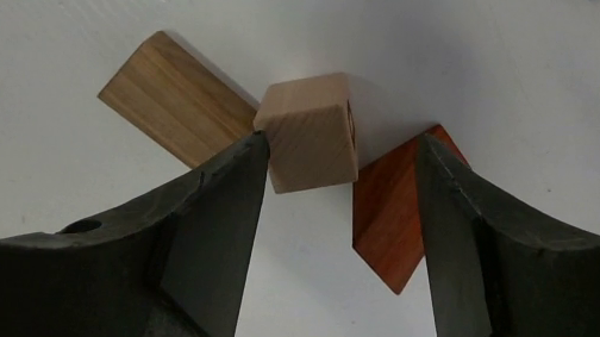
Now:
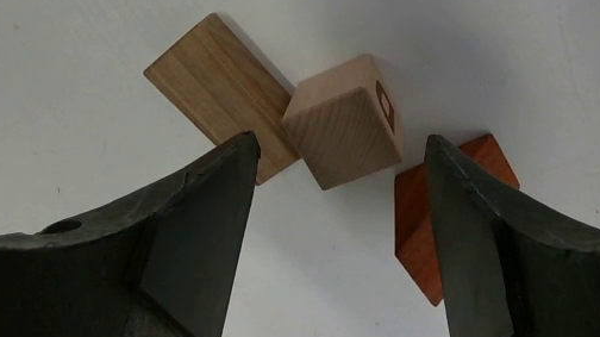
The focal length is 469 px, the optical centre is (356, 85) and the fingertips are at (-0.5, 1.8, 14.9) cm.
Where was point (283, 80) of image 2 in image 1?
[237, 87]
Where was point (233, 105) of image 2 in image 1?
[189, 117]
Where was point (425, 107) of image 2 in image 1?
[376, 103]
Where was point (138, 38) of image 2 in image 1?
[89, 61]
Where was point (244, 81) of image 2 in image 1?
[196, 92]
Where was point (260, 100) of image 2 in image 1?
[214, 109]
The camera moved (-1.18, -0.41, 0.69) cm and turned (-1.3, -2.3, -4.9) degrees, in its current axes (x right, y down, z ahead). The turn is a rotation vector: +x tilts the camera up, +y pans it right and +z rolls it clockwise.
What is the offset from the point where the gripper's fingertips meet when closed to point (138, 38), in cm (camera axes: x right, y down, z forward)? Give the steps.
In image 1: (89, 61)
Lens distortion: small
With the camera's turn undone = (89, 61) rotated by (1.3, 2.3, 4.9) degrees = (116, 29)
Disparity in x = 116 - 138 = -22 px
Pixels from centre = 116 - 356 = -240 px
Depth = (focal length * move right - pixels from centre * move ahead) / disparity = (469 * (-1.18) - (-240) * 0.69) / (-22) = (-553.42 - (-165.6)) / (-22) = -387.82 / (-22) = 17.6 cm
Right of the camera = (x - centre x) * depth / focal length = (138 - 356) * 17.6 / 469 = -8.2 cm
Down from the camera = (y - centre y) * depth / focal length = (38 - 85) * 17.6 / 469 = -1.8 cm
Offset = (right, down, depth) - fingertips = (-8.2, -1.8, 17.6) - (-0.5, 1.8, 14.9) = (-7.7, -3.6, 2.7) cm
Between the fingers? no
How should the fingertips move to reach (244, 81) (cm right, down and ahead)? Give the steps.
In image 1: (196, 92)
Lens distortion: small
With the camera's turn undone = (196, 92) rotated by (1.3, 2.3, 4.9) degrees = (217, 69)
Disparity in x = 217 - 244 = -27 px
Pixels from centre = 217 - 356 = -139 px
Depth = (focal length * move right - pixels from centre * move ahead) / disparity = (469 * (-1.18) - (-139) * 0.69) / (-27) = (-553.42 - (-95.91)) / (-27) = -457.51 / (-27) = 16.9 cm
Right of the camera = (x - centre x) * depth / focal length = (244 - 356) * 16.9 / 469 = -4.0 cm
Down from the camera = (y - centre y) * depth / focal length = (81 - 85) * 16.9 / 469 = -0.1 cm
Offset = (right, down, depth) - fingertips = (-4.0, -0.1, 16.9) - (-0.5, 1.8, 14.9) = (-3.5, -1.9, 2.0) cm
Between the fingers? no
